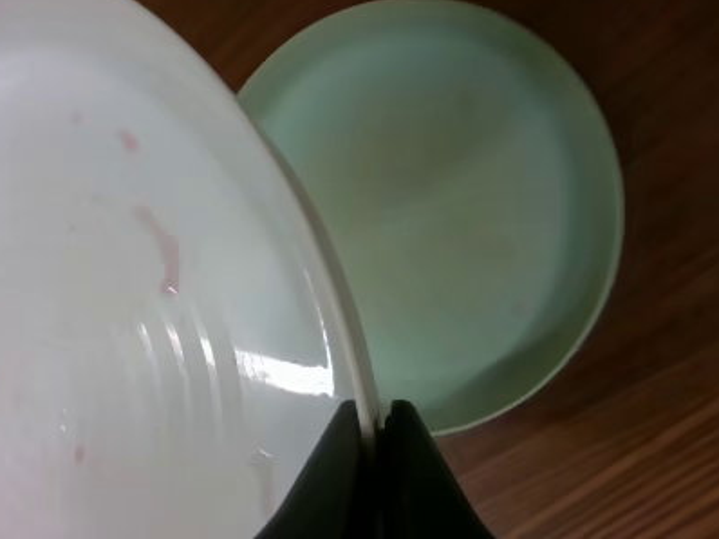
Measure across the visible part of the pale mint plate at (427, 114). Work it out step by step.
True span ≈ 17.2 cm
Edge pixels: (371, 5), (549, 377)
Span in pixels = √((549 - 371)² + (377 - 5)²) = 412 px
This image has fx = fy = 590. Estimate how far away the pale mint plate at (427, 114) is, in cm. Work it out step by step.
Distance from the camera = focal length × true span / span in pixels = 590 × 17.2 / 412 = 24.6 cm
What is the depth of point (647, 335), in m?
0.225
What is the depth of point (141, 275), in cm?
11.8
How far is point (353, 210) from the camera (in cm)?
26.6
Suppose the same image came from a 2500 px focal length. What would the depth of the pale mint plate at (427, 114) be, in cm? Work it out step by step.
Distance from the camera = focal length × true span / span in pixels = 2500 × 17.2 / 412 = 104.4 cm
